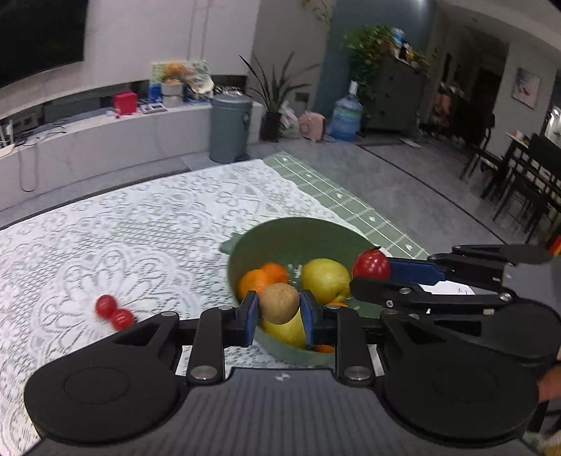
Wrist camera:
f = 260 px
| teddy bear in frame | 0 |
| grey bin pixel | <230, 128> |
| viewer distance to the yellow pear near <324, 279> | 0.308 m |
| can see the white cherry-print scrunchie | 0 |
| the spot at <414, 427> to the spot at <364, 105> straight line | 2.769 m |
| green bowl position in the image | <298, 232> |
